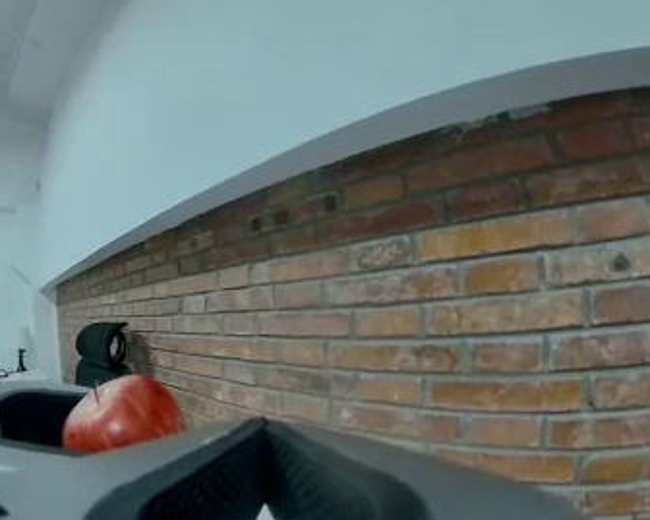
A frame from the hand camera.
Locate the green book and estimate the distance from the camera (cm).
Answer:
This image doesn't seem to have a green book in it.
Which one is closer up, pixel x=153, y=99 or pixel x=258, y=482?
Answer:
Pixel x=258, y=482 is the nearer one.
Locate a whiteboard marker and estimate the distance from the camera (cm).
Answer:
I can't answer that: there isn't a whiteboard marker in the photo.
